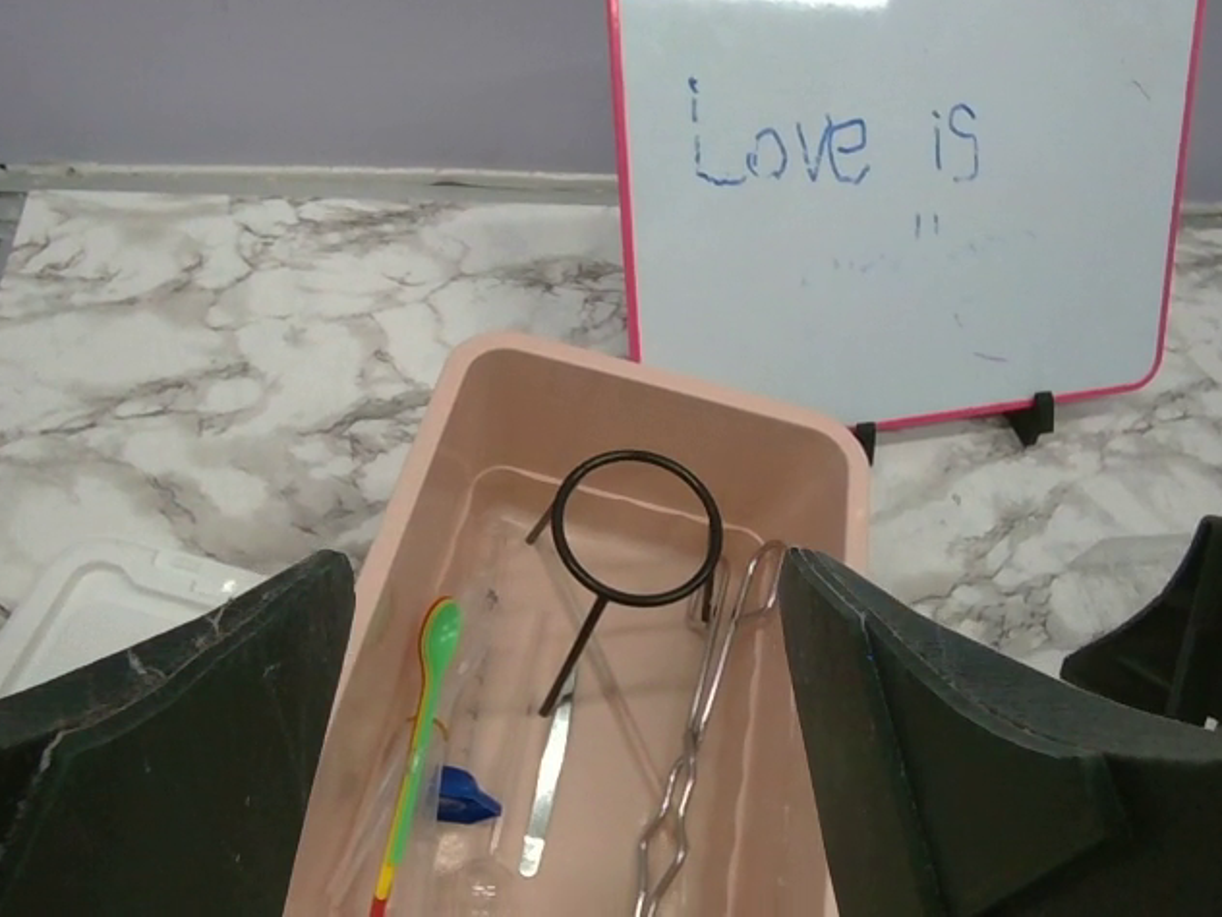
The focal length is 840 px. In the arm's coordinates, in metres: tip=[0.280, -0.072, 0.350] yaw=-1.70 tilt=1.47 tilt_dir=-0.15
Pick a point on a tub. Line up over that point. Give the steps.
Tub: pixel (383, 571)
Spot straight below the gripper: (483, 860)
Error right in the image ≈ -0.054 m
Error up in the image ≈ 0.087 m
Image right, in the arm's axes = (cos(yaw), sin(yaw)) = (cos(-1.70), sin(-1.70)) = (-0.129, -0.992)
Image up, in the arm's axes = (-sin(yaw), cos(yaw)) = (0.992, -0.129)
Move = error right × image right + error up × image up = -0.054 × (-0.129, -0.992) + 0.087 × (0.992, -0.129) = (0.093, 0.042) m
Goal = tip + move = (0.280, -0.072) + (0.093, 0.042) = (0.373, -0.030) m
Length of the move = √(0.093² + 0.042²) = 0.102 m
Lined up before the move (within 0.02 m)? 0.102 ≥ 0.02, so no
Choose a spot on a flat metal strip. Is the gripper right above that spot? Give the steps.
Flat metal strip: pixel (552, 782)
Spot straight below the gripper: (483, 860)
Error right in the image ≈ 0.034 m
Error up in the image ≈ 0.040 m
Image right, in the arm's axes = (cos(yaw), sin(yaw)) = (cos(-1.70), sin(-1.70)) = (-0.129, -0.992)
Image up, in the arm's axes = (-sin(yaw), cos(yaw)) = (0.992, -0.129)
Move = error right × image right + error up × image up = 0.034 × (-0.129, -0.992) + 0.040 × (0.992, -0.129) = (0.035, -0.039) m
Goal = tip + move = (0.280, -0.072) + (0.035, -0.039) = (0.315, -0.111) m
Length of the move = √(0.035² + (-0.039)²) = 0.052 m
Lined up (within 0.02 m)? 0.052 ≥ 0.02, so no
